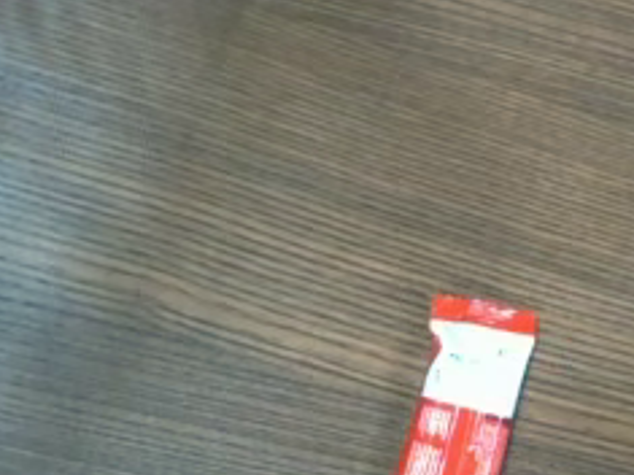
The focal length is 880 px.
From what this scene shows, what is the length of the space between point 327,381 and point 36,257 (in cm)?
9.0

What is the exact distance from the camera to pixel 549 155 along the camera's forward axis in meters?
0.267

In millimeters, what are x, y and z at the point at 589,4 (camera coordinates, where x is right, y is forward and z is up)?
(87, 276, 74)

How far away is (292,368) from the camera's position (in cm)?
25.4

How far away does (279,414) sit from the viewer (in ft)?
0.826

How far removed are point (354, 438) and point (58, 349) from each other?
3.45 inches

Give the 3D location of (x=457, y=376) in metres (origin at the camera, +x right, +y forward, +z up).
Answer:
(0.040, 0.244, -0.039)

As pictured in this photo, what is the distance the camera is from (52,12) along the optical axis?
26.8cm

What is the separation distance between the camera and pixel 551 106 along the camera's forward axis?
0.270 metres

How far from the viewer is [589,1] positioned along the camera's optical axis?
276 millimetres

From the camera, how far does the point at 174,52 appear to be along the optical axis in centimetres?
26.8

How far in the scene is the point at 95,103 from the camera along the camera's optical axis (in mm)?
264

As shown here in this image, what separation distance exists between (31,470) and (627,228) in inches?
7.43

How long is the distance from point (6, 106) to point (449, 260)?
0.444ft

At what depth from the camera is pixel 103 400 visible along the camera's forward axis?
0.824 feet

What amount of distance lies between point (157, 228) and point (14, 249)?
4.0 cm

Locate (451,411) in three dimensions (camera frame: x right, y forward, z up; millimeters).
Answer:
(38, 243, -49)

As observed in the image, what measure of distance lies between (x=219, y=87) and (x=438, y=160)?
2.69 inches

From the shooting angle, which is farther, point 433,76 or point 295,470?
point 433,76

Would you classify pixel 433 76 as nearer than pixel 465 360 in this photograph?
No
